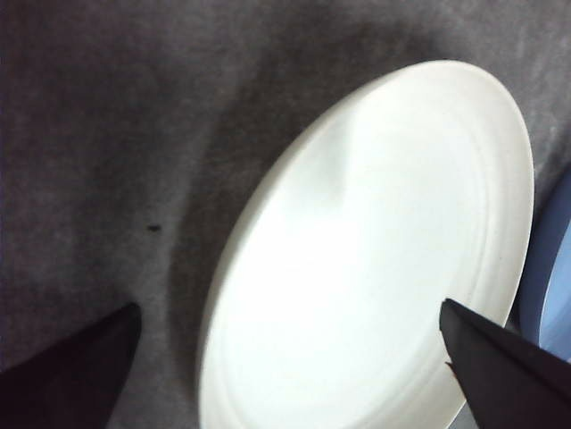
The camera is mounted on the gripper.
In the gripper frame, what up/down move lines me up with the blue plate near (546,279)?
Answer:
Down 2.7 inches
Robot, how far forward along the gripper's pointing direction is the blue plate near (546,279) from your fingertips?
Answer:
5.5 inches
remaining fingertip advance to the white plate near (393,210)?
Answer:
2.9 inches
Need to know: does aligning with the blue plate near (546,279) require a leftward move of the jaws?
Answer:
Nope
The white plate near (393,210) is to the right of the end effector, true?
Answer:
Yep
